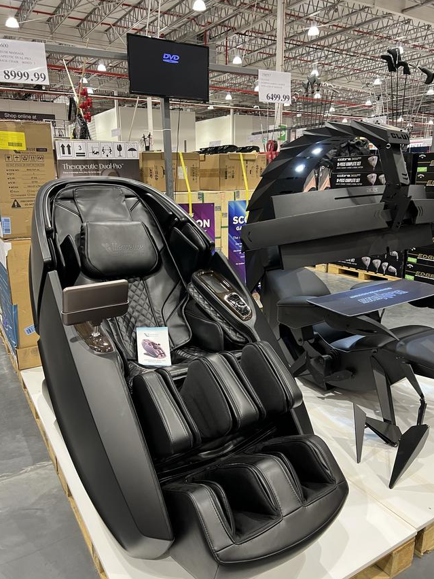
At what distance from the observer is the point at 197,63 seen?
3.17m

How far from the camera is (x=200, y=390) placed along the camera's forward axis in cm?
165

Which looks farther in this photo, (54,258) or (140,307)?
(140,307)

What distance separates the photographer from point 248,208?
3.08 metres

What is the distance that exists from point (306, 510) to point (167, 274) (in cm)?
152

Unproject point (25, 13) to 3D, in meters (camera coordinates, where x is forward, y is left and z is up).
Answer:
(8.95, 4.00, 5.75)

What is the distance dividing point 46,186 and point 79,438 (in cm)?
135

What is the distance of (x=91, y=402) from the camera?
148 cm

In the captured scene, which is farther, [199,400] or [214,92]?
[214,92]

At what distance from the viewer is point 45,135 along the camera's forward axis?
3.01 meters

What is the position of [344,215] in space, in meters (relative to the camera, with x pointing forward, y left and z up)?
(2.32, -0.69, 0.40)

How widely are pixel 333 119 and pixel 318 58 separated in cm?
188

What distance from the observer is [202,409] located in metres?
1.63

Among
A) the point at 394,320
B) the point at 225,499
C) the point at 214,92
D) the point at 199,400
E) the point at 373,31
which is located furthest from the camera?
the point at 214,92

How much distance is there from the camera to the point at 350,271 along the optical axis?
6538 millimetres

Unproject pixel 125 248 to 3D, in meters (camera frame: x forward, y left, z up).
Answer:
(2.29, 0.49, 0.22)

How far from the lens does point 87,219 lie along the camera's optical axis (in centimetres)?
236

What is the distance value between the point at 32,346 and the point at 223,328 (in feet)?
5.73

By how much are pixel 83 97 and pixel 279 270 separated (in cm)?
288

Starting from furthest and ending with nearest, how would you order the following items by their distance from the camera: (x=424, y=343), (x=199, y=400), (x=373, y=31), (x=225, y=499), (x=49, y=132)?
(x=373, y=31)
(x=49, y=132)
(x=424, y=343)
(x=199, y=400)
(x=225, y=499)

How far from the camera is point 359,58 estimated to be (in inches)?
508

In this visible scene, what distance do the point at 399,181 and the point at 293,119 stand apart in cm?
1514

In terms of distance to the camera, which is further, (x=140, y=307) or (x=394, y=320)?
(x=394, y=320)
